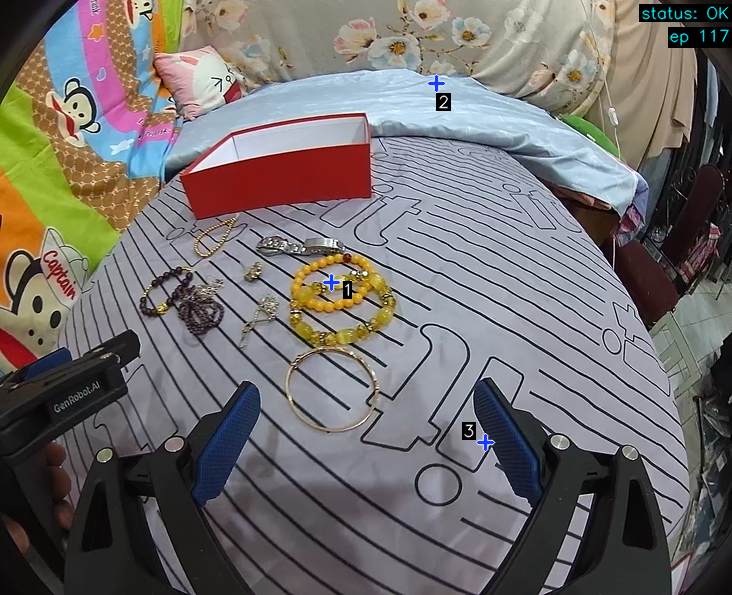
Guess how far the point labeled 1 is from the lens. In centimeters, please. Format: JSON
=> {"value_cm": 22.2}
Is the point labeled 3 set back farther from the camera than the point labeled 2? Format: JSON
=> {"value": false}
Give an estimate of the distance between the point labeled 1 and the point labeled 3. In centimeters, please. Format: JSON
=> {"value_cm": 16.1}
